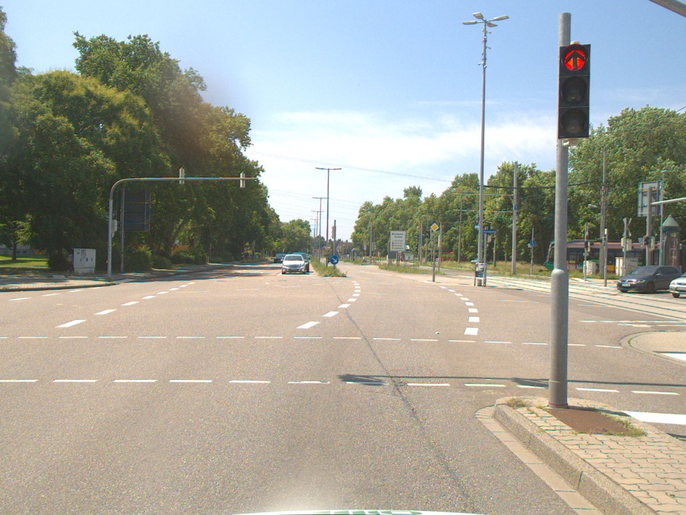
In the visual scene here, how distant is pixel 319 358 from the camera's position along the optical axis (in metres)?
10.1

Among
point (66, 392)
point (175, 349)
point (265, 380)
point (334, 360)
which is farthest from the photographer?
point (175, 349)

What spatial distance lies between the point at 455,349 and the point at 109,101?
113 feet

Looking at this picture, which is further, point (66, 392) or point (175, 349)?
point (175, 349)

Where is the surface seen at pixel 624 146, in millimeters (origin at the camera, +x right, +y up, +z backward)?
(32351, 12099, -79999)

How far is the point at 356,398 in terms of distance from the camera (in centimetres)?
726

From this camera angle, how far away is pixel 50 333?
12.8 m

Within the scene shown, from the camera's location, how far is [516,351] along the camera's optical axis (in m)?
11.5

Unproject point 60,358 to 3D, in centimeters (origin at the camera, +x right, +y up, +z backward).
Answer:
(-398, -136, -968)

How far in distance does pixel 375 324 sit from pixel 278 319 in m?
2.30

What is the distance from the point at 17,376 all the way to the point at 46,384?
31.3 inches

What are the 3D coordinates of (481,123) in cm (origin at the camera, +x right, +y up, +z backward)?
(777, 715, -3891)

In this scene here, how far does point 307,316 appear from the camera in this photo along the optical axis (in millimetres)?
16828

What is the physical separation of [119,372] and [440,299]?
17.2 metres

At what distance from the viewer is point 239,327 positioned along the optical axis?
46.1 ft

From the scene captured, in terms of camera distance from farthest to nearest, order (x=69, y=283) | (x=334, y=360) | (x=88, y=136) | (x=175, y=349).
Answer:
(x=88, y=136)
(x=69, y=283)
(x=175, y=349)
(x=334, y=360)

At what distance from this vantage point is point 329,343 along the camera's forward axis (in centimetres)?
1154

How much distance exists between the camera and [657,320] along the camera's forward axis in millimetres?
19552

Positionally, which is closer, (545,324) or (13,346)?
(13,346)

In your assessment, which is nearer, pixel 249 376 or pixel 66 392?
pixel 66 392

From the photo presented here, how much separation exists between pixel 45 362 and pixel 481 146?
32585 mm

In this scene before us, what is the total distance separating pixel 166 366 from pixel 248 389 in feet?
6.55

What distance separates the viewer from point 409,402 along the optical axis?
23.2 feet
